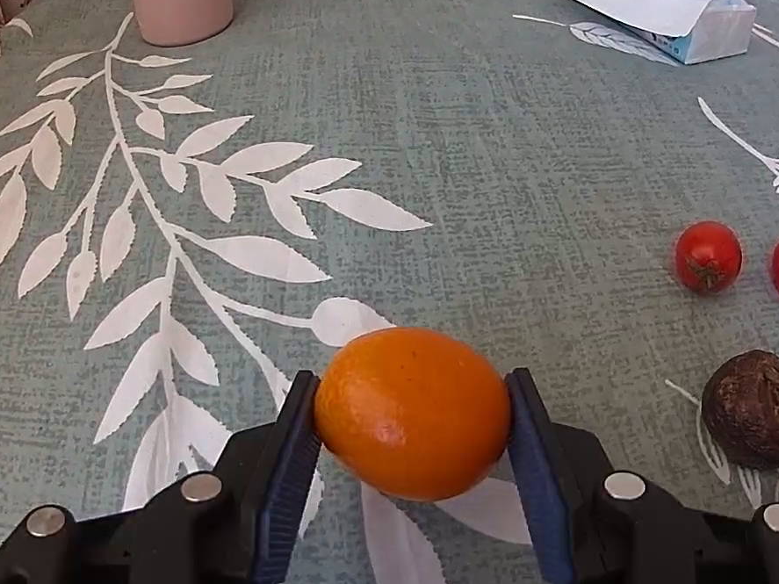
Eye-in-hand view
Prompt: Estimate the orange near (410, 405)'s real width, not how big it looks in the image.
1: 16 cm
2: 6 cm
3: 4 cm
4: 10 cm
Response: 3

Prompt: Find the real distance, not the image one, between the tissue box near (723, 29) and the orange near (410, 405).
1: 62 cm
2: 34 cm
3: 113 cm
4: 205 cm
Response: 2

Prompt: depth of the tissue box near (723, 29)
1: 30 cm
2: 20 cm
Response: 1

